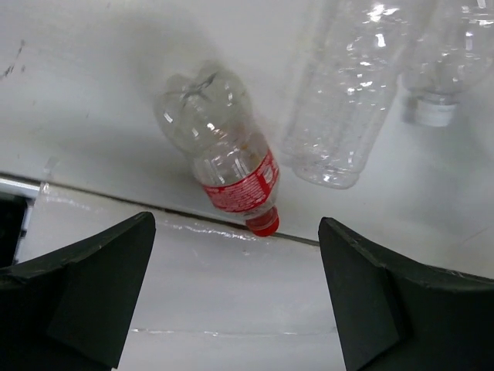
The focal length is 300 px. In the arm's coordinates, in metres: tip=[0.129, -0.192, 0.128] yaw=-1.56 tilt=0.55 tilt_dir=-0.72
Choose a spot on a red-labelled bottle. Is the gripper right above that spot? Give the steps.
Red-labelled bottle: pixel (228, 166)
Where the gripper would land: (195, 161)
Gap right in the picture ~ 0.020 m
Gap up in the picture ~ -0.001 m
Picture right, in the arm's axes = (cos(yaw), sin(yaw)) = (cos(-1.56), sin(-1.56)) = (0.011, -1.000)
Picture up, in the arm's axes = (-sin(yaw), cos(yaw)) = (1.000, 0.011)
Move = gap right * picture right + gap up * picture up = 0.020 * (0.011, -1.000) + (-0.001) * (1.000, 0.011) = (-0.001, -0.020) m
New position = tip + move = (0.129, -0.192) + (-0.001, -0.020) = (0.128, -0.212) m
Distance to move = sqrt((-0.001)**2 + (-0.020)**2) = 0.02002 m
Lined up (within 0.02 m)? 0.02002 >= 0.02, so no
